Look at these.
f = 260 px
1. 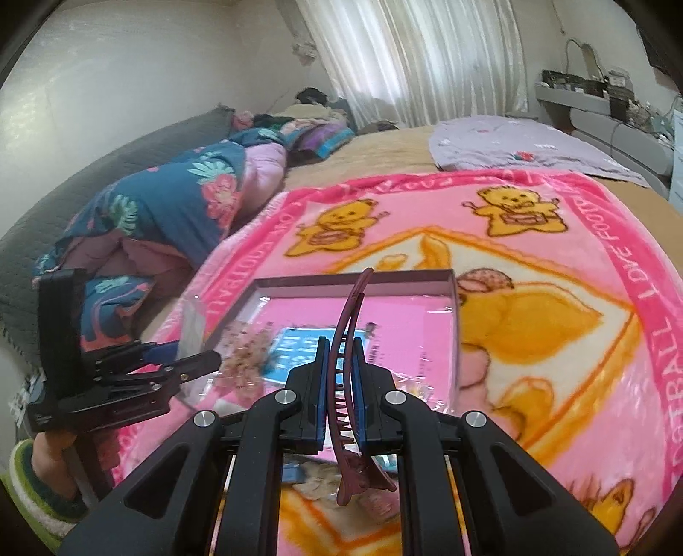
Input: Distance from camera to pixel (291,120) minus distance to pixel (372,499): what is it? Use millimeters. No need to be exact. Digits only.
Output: 1731
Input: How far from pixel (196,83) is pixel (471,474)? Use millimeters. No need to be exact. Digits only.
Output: 2615
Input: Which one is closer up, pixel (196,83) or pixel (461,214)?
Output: pixel (461,214)
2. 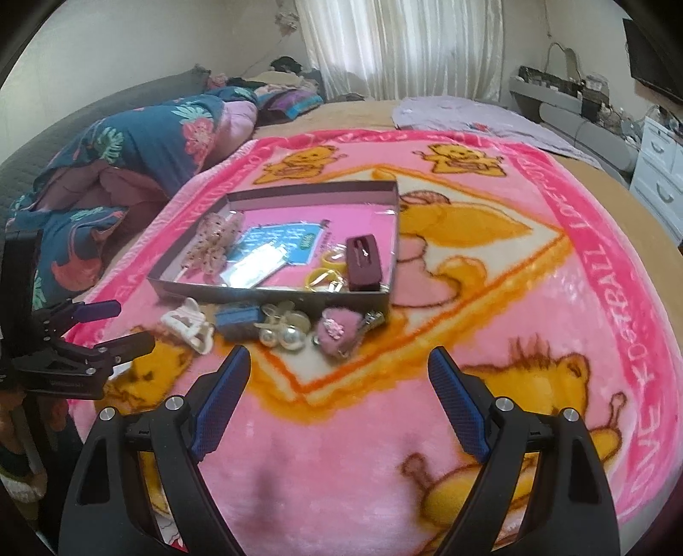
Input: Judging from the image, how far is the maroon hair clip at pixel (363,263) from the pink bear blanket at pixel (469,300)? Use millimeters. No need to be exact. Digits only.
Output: 113
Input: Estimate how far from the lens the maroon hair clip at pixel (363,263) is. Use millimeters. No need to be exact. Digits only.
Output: 254
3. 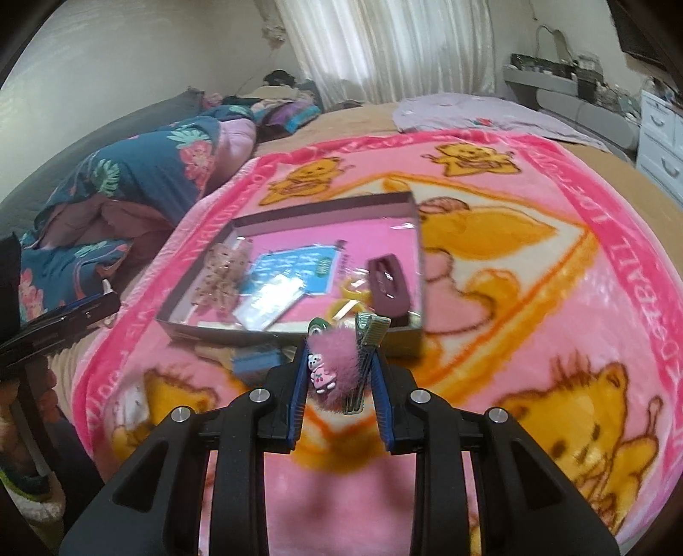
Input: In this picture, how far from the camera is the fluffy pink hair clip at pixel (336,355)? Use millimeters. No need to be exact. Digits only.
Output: 109
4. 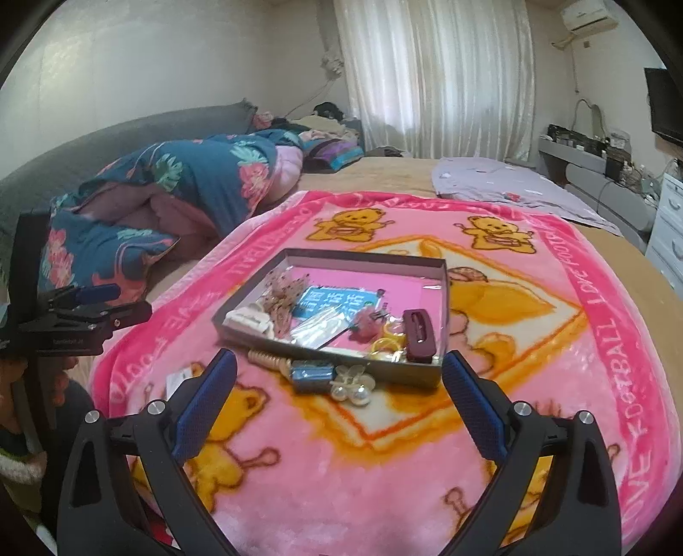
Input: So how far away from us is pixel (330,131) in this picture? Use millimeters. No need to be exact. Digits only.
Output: 2128
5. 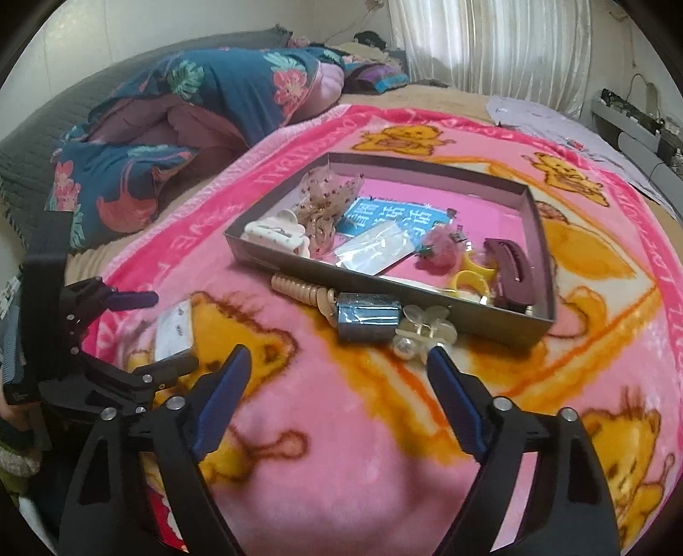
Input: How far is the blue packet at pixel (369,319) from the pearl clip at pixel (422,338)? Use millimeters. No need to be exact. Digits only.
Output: 38
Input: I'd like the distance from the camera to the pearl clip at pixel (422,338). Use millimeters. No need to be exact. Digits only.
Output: 164
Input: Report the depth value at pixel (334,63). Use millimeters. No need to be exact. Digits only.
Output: 856
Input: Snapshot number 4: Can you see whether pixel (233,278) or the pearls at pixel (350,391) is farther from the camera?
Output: pixel (233,278)
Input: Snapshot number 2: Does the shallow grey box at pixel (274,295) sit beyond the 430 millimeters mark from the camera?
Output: No.
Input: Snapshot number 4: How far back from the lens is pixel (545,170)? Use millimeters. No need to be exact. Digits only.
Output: 2041
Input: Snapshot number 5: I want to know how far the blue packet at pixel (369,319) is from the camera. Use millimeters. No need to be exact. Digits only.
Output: 172
